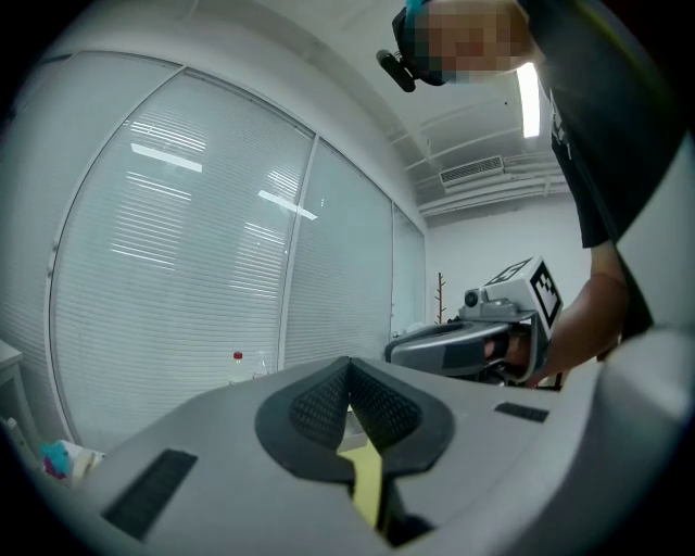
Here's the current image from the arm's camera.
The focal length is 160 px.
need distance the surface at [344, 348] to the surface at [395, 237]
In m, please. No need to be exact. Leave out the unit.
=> 1.3
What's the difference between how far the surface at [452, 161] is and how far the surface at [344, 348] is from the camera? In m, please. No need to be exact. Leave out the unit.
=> 1.0
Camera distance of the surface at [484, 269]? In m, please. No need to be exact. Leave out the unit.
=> 2.0
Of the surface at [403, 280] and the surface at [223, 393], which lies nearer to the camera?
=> surface at [223, 393]
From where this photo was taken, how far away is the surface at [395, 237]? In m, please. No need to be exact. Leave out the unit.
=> 1.8
